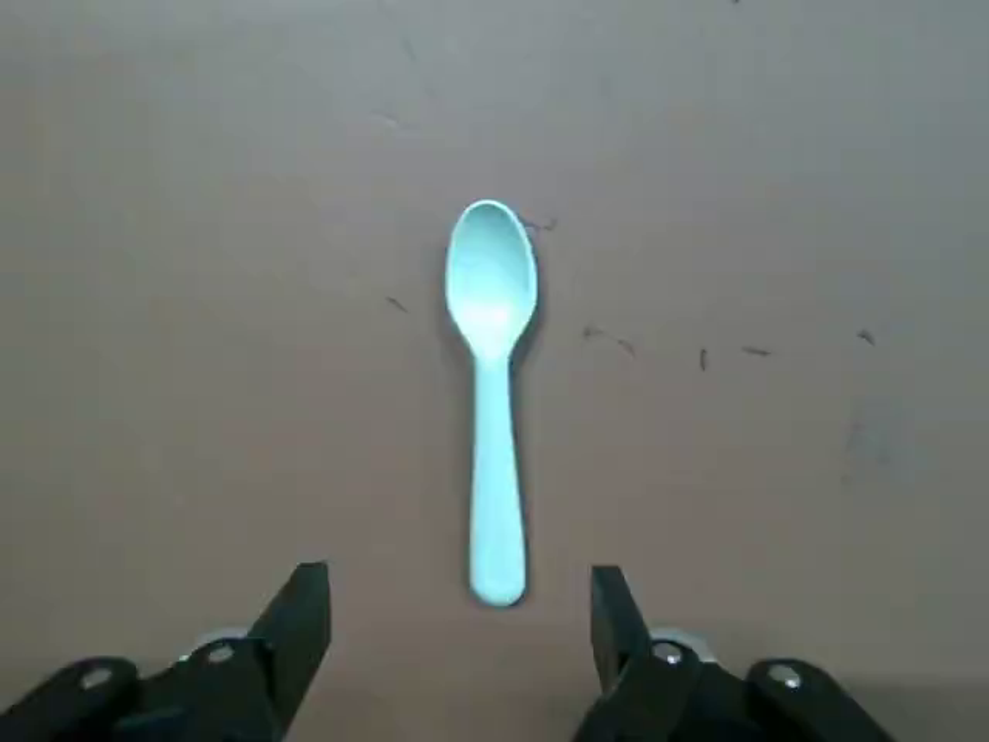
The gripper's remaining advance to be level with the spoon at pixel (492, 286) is 73 millimetres.
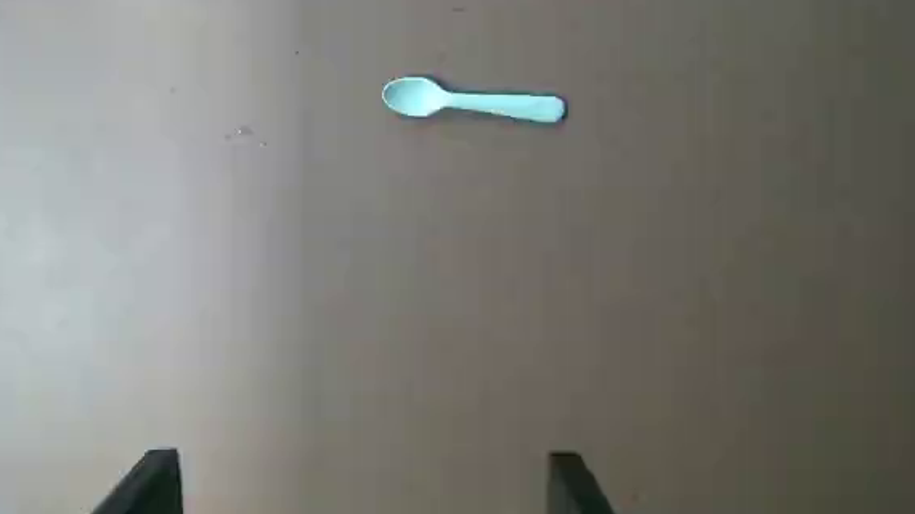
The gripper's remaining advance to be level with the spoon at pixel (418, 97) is 400 millimetres.
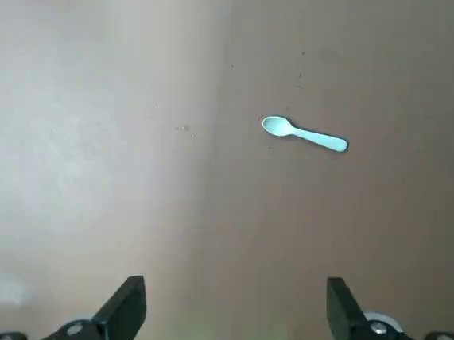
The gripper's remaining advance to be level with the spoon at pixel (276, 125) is 404 millimetres.
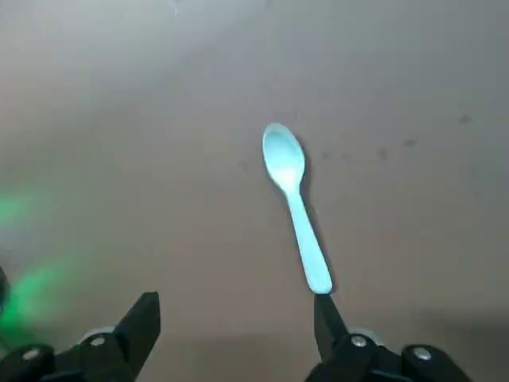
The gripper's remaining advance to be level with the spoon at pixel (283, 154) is 116 millimetres.
